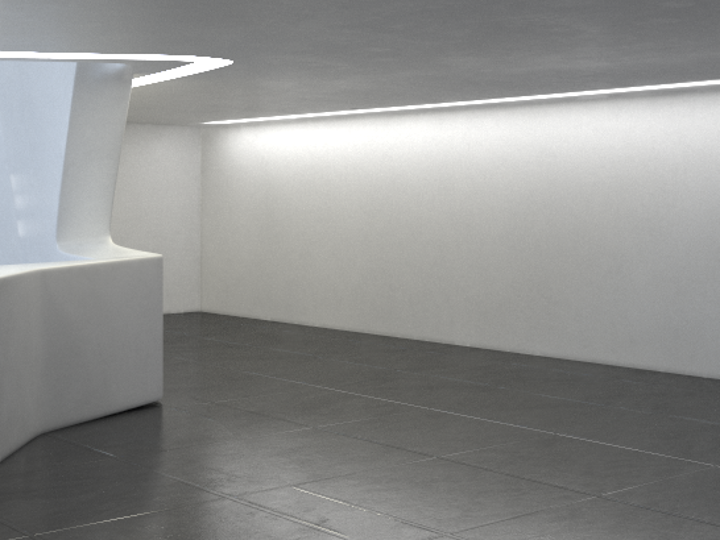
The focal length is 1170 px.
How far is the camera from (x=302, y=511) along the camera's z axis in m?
9.04

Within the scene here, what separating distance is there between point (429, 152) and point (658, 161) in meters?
4.26

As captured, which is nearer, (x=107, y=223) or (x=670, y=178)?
(x=107, y=223)

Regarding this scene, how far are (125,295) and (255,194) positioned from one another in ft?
33.1

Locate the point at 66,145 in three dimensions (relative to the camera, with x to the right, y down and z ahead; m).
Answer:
(-3.64, -1.54, 14.25)

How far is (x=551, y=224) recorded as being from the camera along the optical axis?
1777 cm

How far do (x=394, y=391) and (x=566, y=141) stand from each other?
205 inches

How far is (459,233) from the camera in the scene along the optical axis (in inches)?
751

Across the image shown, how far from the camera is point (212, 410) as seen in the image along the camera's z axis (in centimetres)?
1316

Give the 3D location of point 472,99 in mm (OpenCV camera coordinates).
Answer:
(1660, -2528, 17347)

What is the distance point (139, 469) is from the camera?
33.7 ft

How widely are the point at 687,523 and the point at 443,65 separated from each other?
5948 millimetres

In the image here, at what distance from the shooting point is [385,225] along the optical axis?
20.3m

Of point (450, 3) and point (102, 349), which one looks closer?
point (450, 3)

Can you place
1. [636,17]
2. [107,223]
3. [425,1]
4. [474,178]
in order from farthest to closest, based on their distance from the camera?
[474,178]
[107,223]
[636,17]
[425,1]

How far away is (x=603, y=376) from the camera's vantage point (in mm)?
16100

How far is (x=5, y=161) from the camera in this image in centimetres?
1693

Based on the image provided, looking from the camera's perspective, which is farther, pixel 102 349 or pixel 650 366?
pixel 650 366

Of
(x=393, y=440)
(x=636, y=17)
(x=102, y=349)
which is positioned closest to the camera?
(x=636, y=17)

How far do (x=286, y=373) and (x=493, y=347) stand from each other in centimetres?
412

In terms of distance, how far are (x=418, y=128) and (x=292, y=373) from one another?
18.3 ft

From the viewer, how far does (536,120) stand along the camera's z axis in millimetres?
17880

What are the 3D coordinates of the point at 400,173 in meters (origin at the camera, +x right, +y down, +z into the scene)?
(0.68, -1.66, 19.97)
